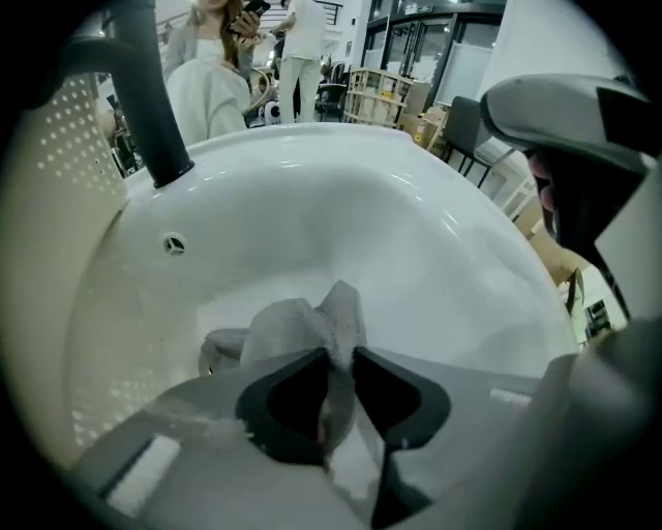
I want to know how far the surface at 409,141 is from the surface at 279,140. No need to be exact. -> 19 cm
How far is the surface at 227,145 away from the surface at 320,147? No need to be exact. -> 11 cm
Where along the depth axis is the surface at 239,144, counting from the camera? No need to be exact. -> 13 cm
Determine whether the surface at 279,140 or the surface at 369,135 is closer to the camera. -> the surface at 279,140
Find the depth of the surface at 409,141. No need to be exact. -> 19 cm
